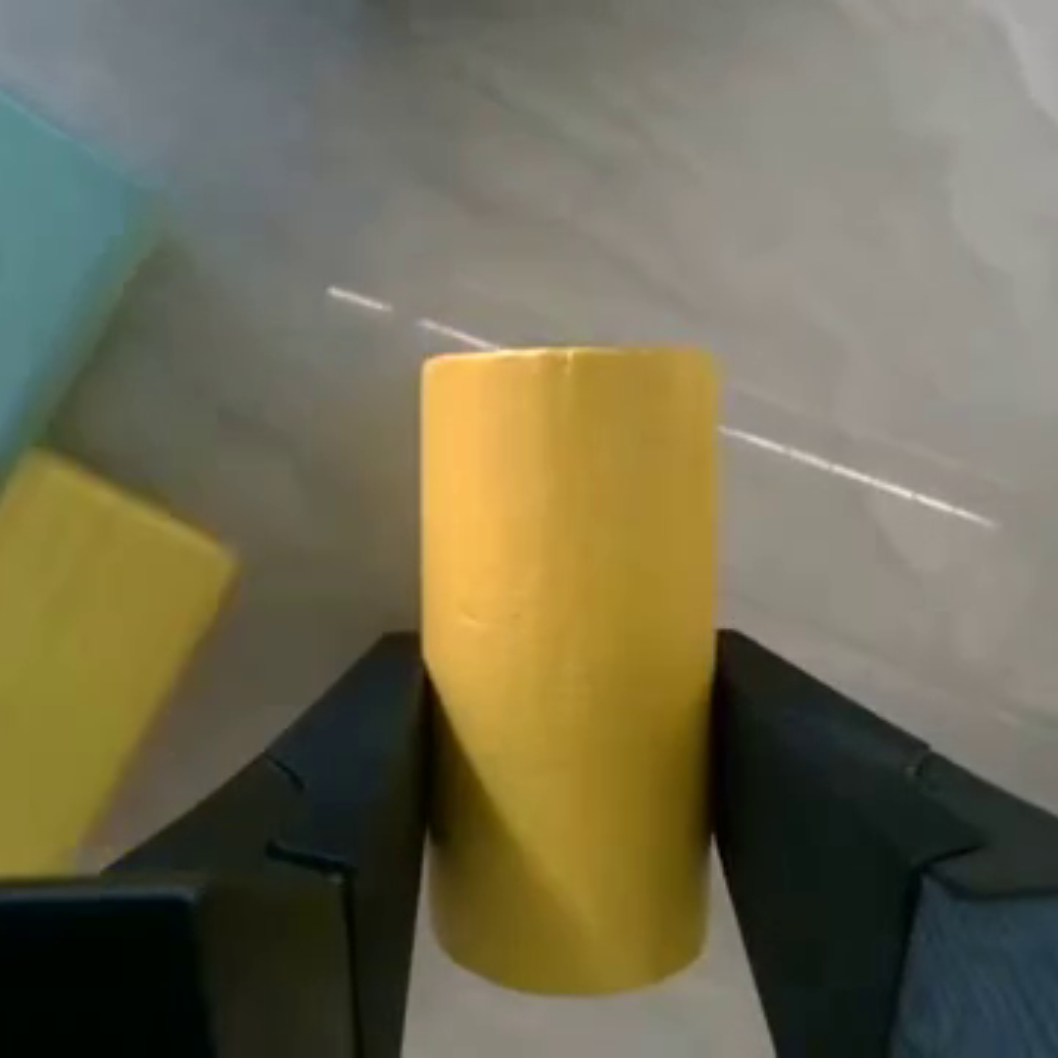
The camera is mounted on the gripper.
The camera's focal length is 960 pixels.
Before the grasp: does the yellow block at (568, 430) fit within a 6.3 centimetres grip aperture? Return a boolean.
true

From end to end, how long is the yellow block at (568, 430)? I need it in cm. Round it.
6 centimetres or so.

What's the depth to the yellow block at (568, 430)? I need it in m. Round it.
It's about 0.09 metres away.

